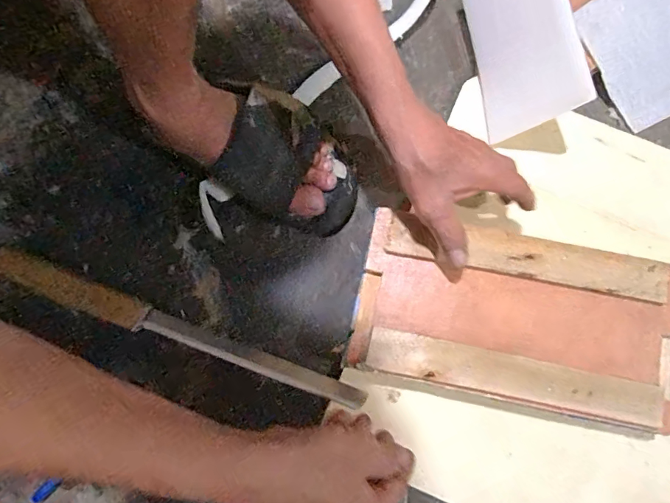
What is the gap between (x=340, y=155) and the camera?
48.7 centimetres

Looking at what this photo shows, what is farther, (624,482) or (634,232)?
(634,232)

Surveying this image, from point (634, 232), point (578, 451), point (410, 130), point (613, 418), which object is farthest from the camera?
point (634, 232)

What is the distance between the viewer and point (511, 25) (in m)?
0.445

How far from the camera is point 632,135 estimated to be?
476mm

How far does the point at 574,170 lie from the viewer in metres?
0.471

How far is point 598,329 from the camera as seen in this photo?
0.387 m

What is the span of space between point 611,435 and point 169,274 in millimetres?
464

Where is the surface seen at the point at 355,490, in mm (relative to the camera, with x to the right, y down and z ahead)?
(13, 149, 284)

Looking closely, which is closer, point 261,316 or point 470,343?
point 470,343

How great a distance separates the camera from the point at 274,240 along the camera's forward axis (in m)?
0.486

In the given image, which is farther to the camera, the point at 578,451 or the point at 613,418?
the point at 578,451

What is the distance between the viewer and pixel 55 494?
1.469 ft

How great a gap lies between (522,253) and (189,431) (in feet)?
0.993

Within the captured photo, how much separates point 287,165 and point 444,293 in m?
0.203

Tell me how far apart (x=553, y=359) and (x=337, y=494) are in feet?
0.735

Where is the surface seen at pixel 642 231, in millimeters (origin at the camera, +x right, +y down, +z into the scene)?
(322, -21, 453)

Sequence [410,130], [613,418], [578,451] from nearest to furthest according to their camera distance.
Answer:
[410,130]
[613,418]
[578,451]

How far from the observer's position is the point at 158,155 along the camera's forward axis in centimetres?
50.7

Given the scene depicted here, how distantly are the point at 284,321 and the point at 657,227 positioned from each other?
399 millimetres

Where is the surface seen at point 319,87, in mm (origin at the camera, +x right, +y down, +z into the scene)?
(-16, -180, 502)

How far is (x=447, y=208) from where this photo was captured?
0.361 meters

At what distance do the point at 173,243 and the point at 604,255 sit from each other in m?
0.427
